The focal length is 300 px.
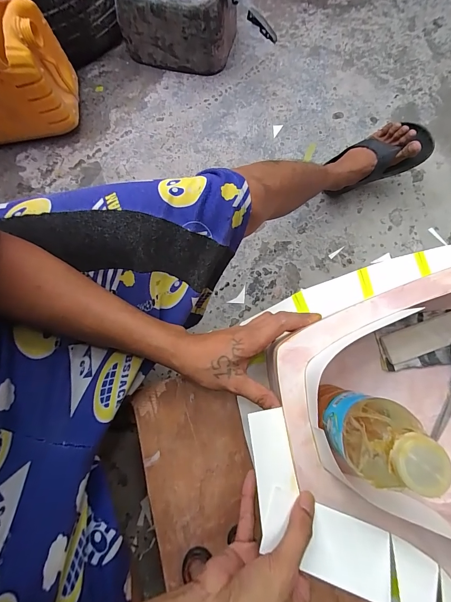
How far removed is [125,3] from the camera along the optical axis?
2.167ft

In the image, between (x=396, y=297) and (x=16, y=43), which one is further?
(x=16, y=43)

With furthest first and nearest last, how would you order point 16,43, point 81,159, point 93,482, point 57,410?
point 81,159 → point 16,43 → point 93,482 → point 57,410

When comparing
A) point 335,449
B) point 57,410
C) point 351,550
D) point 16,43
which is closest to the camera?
point 335,449

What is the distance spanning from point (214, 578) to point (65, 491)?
18.7 cm

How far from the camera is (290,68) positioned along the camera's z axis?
0.818 m

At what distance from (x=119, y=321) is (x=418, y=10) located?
135.8cm

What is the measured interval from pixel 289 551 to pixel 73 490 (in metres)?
0.235

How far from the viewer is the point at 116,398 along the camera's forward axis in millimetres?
400

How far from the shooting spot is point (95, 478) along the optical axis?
0.456m

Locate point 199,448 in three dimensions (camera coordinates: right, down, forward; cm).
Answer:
(-3.4, 18.9, 46.1)

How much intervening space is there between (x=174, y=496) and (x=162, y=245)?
1.090 feet

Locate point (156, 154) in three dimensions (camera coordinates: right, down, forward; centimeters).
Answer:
(-19.6, -42.3, 79.4)

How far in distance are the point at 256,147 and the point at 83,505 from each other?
0.812m

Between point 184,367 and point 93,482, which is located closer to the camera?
point 184,367

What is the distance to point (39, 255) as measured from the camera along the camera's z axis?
0.338 metres

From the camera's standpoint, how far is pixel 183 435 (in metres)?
0.464

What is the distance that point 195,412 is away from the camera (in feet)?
1.535

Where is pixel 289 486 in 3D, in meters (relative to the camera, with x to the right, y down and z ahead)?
(0.062, 0.167, 0.328)

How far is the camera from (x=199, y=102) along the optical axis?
810 millimetres

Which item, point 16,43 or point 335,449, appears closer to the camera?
point 335,449

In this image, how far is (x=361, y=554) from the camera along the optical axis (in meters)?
0.322

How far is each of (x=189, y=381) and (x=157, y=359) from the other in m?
0.121
